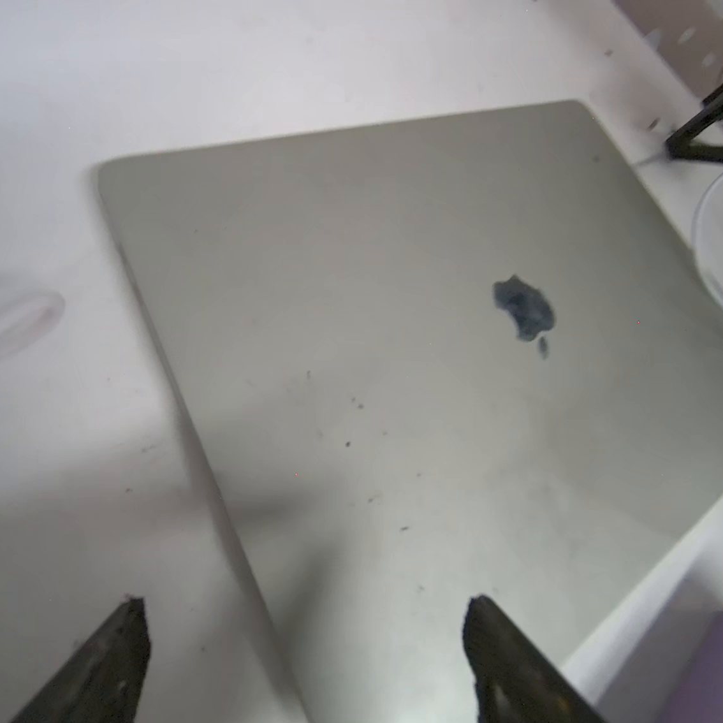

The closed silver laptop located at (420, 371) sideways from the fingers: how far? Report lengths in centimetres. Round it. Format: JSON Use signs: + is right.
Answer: {"right_cm": 5}
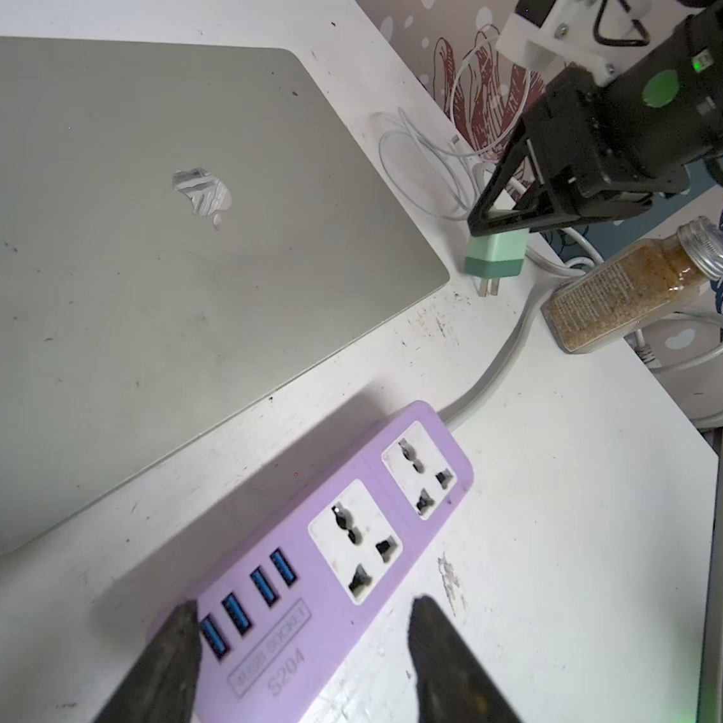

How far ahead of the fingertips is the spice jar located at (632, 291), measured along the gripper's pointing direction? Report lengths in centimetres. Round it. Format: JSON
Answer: {"value_cm": 25}
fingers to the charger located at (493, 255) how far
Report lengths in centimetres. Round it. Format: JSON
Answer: {"value_cm": 27}
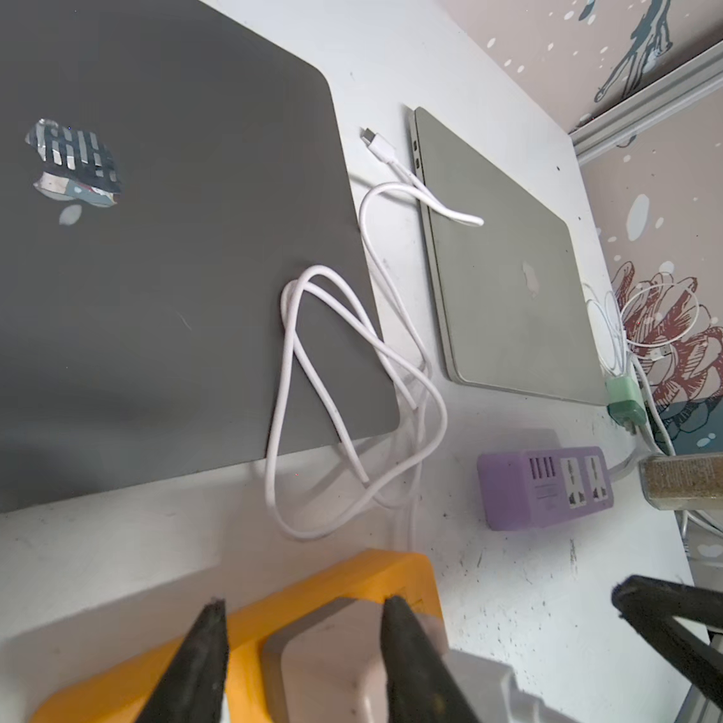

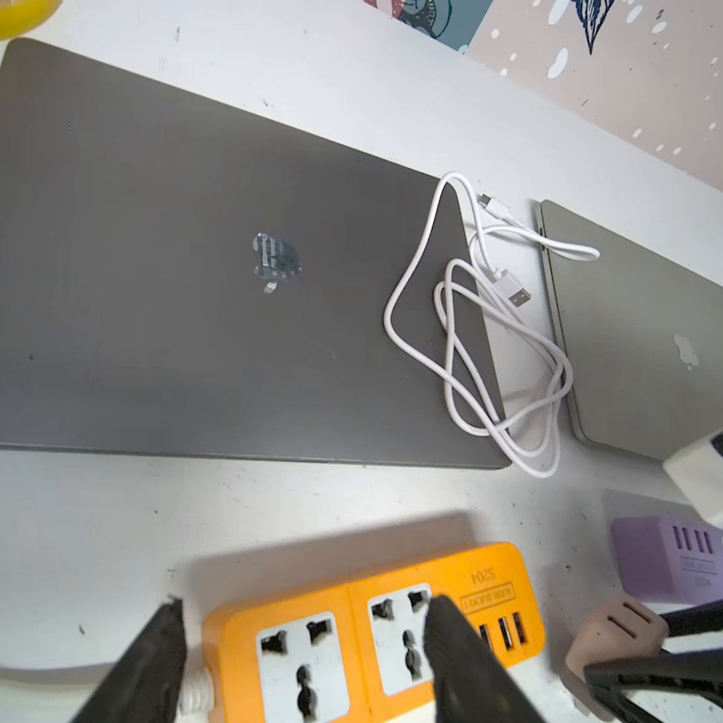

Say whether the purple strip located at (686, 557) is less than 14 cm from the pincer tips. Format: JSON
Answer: {"value": false}
